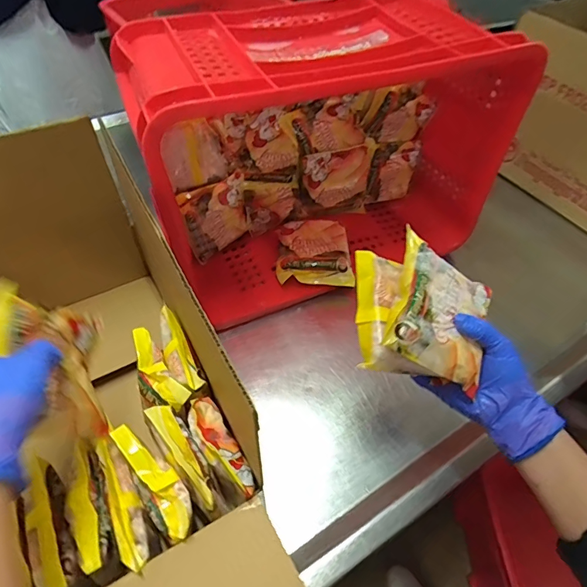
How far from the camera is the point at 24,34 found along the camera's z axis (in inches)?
36.98

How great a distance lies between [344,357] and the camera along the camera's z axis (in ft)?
2.074

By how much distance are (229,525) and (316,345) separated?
1.015ft

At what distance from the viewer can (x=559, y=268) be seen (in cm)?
75.1

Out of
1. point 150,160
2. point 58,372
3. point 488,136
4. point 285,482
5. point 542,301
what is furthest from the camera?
point 542,301

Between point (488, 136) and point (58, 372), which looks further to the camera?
point (488, 136)

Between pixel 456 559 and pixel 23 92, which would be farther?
pixel 456 559

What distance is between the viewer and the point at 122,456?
0.425 metres

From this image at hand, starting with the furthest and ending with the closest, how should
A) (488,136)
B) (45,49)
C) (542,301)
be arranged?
(45,49)
(542,301)
(488,136)

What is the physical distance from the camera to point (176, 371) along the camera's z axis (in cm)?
49.4

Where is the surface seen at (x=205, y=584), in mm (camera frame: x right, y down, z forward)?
(-76, 253, 363)

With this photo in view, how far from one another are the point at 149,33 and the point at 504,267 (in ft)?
2.268

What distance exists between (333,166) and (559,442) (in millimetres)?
524

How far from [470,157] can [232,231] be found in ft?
1.363

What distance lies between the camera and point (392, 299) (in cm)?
43.0

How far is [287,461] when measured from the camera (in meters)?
0.546

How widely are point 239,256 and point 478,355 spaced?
1.490 feet

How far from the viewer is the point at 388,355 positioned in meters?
0.410

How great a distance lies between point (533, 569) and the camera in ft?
2.880

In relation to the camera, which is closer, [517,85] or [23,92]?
[517,85]

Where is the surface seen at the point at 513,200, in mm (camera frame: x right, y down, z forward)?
(482, -203, 919)

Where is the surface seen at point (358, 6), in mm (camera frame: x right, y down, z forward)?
(92, -406, 594)

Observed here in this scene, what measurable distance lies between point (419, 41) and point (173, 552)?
61.6 centimetres
